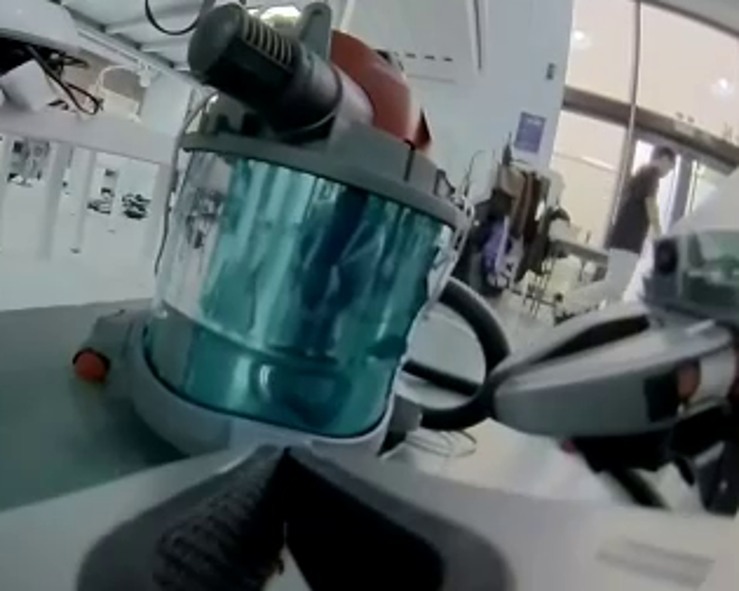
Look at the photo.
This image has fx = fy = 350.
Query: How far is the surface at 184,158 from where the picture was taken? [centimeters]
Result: 32.1 centimeters or so.
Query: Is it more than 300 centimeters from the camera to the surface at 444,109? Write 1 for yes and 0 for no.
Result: 1
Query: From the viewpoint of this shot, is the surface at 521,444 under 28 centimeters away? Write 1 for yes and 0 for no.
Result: 0
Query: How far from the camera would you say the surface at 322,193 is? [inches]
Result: Close to 10.0 inches.
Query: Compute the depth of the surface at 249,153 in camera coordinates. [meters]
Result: It's roughly 0.238 meters from the lens.
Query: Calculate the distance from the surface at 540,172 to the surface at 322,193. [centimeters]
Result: That's roughly 415.1 centimeters.
